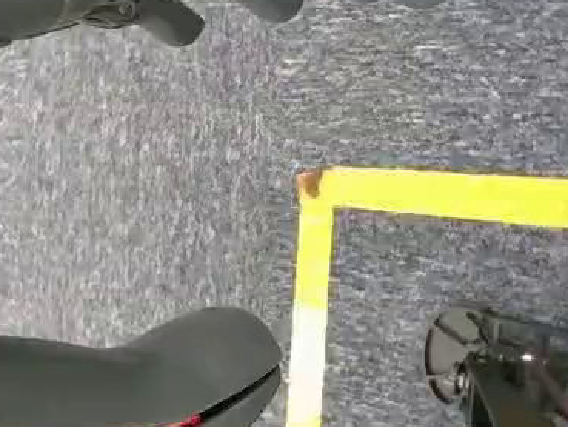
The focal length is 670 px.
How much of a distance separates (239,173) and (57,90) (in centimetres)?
34.6

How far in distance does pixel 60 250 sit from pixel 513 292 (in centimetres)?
61.5

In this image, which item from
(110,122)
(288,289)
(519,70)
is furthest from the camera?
(110,122)

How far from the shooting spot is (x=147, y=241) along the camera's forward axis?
84.2cm

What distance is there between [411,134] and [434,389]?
23.7 cm

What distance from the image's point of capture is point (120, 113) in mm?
861

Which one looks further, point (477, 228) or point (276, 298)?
point (276, 298)

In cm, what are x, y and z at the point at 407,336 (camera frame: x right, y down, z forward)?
(11.7, 11.6, 65.4)

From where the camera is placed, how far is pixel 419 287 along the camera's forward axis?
2.117 feet

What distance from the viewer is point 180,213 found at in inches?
31.87

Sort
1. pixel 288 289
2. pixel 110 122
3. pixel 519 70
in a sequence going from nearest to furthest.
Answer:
1. pixel 519 70
2. pixel 288 289
3. pixel 110 122

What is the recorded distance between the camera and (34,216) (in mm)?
966

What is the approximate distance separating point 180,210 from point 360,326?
26.5 centimetres

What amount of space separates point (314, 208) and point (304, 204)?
14 mm

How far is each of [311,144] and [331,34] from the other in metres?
0.12

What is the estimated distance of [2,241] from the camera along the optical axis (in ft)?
3.32

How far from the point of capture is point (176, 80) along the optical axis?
808 millimetres

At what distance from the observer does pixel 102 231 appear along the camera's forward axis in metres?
0.89

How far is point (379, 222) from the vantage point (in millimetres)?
666

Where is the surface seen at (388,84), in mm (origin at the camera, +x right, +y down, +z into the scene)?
(103, -128, 655)

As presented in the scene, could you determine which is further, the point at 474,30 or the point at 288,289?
the point at 288,289

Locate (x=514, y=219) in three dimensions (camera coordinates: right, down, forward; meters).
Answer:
(0.201, 0.004, 0.593)

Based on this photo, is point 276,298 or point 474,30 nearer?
point 474,30
